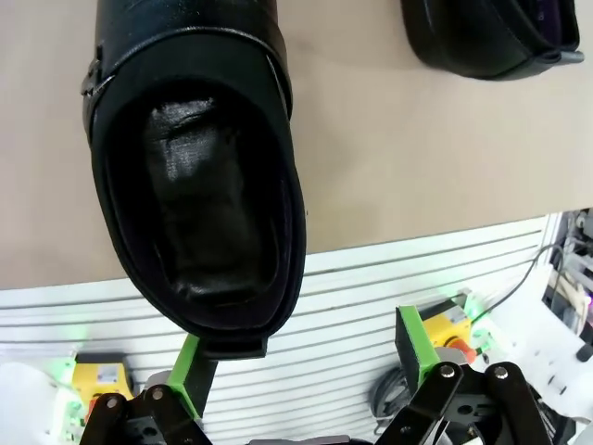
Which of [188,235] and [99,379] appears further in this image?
[99,379]

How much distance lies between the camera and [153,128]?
0.305ft

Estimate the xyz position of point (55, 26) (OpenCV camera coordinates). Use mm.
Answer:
(-136, -112, 125)

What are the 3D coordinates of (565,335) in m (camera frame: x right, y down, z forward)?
(0.415, 0.166, 0.391)

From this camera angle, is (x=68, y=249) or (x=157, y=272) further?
(x=68, y=249)

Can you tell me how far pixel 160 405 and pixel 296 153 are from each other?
5.97 inches

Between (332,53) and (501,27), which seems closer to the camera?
(501,27)

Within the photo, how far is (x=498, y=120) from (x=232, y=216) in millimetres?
221

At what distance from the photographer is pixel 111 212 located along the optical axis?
3.69 inches

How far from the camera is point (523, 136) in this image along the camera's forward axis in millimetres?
233

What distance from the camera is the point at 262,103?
85mm

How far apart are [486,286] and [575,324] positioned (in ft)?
4.53

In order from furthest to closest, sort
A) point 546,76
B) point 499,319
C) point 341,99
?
point 499,319, point 546,76, point 341,99

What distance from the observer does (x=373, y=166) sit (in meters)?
0.21

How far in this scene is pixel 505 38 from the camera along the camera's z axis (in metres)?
0.12

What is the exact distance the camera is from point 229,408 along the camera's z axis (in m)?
0.48

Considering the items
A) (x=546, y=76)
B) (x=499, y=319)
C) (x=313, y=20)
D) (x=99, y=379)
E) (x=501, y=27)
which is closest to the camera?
(x=501, y=27)

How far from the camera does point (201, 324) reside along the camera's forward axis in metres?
0.12

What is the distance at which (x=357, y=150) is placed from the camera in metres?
0.20

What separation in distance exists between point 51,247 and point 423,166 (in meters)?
0.26

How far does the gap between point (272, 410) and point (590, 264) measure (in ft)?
7.49

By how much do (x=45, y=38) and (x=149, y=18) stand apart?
115 millimetres

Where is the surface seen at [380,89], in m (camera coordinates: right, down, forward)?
(0.049, -0.085, 0.191)
